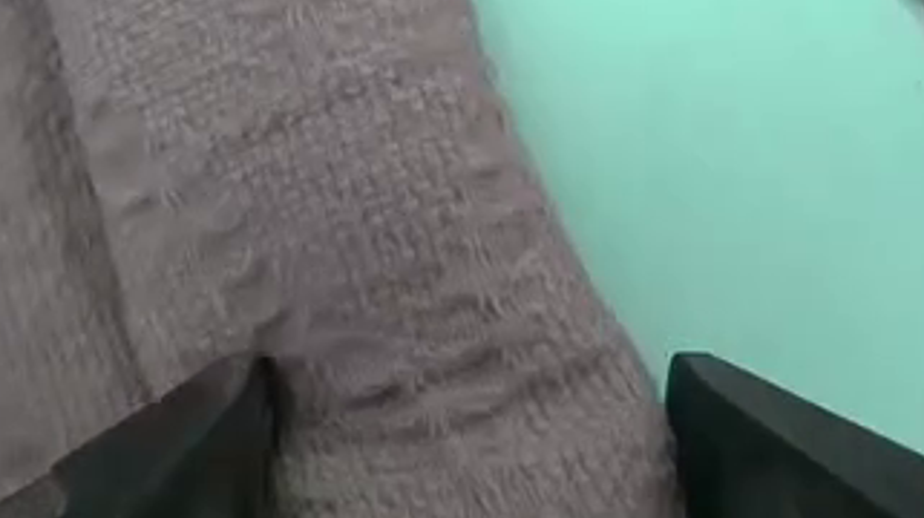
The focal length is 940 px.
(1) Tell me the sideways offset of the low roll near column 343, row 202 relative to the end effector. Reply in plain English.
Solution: I'd say 14 mm to the left.
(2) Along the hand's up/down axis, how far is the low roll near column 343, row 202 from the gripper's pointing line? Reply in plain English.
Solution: It's 23 mm up.
